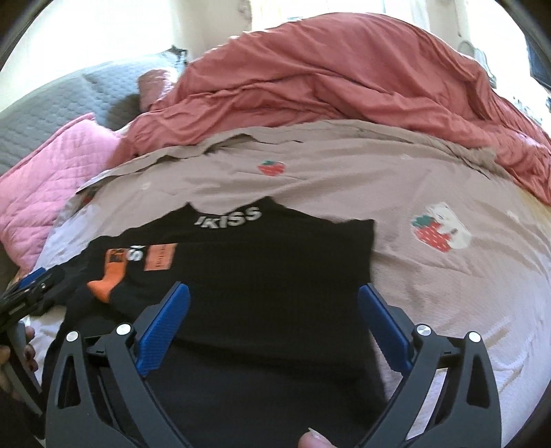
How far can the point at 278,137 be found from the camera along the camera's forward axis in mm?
468

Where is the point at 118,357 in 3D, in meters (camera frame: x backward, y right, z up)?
(-0.047, -0.053, -0.045)

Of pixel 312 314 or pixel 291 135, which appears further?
pixel 291 135

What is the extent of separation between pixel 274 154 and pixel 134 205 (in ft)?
1.062

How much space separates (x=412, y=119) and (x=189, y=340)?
579 mm

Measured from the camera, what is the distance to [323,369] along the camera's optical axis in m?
0.132

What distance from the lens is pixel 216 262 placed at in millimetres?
233

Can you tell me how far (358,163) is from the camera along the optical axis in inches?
13.82

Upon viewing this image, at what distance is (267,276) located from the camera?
0.695 feet

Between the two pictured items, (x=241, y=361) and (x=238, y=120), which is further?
(x=238, y=120)

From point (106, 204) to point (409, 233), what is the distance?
0.634 m

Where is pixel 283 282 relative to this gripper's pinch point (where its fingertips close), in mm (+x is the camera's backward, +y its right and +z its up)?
(-75, 8, -19)

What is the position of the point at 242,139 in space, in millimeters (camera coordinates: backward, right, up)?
(-475, -74, 212)

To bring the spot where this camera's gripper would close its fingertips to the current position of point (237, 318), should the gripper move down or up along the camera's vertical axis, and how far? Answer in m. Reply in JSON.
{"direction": "down", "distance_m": 0.045}

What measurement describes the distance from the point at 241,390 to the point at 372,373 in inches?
4.04

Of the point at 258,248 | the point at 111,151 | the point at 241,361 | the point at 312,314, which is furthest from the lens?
the point at 111,151

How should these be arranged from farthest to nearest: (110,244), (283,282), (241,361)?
(110,244) > (283,282) > (241,361)

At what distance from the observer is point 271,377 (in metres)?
0.136

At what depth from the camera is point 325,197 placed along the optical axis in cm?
30.2

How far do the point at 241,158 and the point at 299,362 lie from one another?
0.394 metres

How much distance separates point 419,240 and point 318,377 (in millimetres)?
194

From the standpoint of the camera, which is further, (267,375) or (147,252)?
(147,252)

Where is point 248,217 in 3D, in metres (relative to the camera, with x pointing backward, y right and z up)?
(-0.282, -0.034, 0.013)

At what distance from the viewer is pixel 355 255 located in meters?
0.200

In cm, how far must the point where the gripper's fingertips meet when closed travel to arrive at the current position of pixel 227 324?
7.6

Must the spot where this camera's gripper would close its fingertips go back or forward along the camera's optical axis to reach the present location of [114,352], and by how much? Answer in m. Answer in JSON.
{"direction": "back", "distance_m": 0.080}

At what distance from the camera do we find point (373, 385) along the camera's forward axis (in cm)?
11.1
